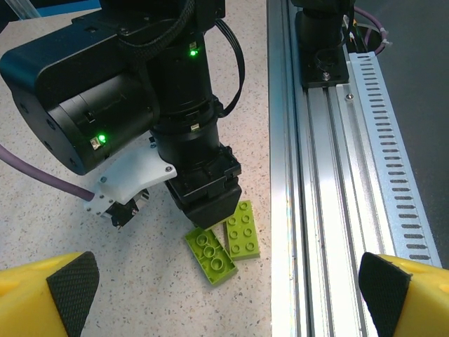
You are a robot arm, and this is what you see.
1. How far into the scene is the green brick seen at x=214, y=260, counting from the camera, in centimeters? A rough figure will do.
30 cm
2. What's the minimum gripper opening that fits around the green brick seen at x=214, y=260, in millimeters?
30 mm
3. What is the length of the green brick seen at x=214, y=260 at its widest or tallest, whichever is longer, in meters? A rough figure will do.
0.07 m
